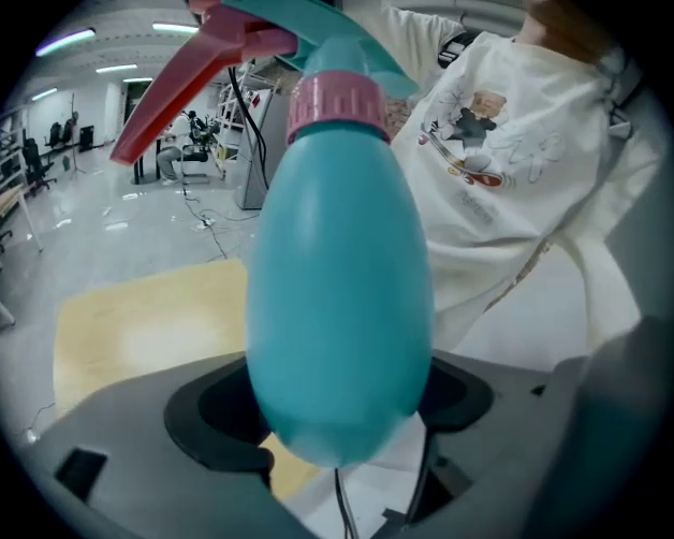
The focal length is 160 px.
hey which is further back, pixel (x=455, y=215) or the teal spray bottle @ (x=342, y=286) Pixel (x=455, y=215)
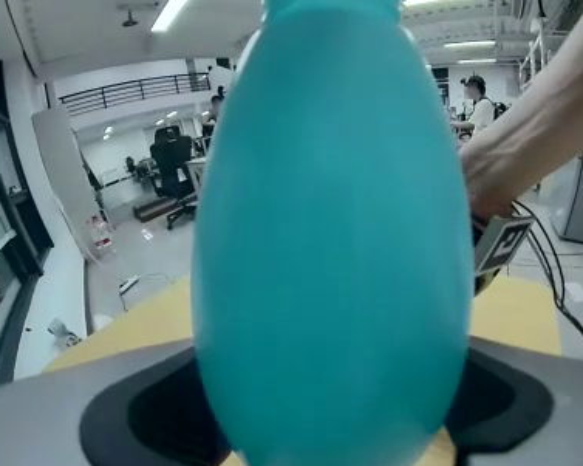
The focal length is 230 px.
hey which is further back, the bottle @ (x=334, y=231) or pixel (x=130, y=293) Pixel (x=130, y=293)
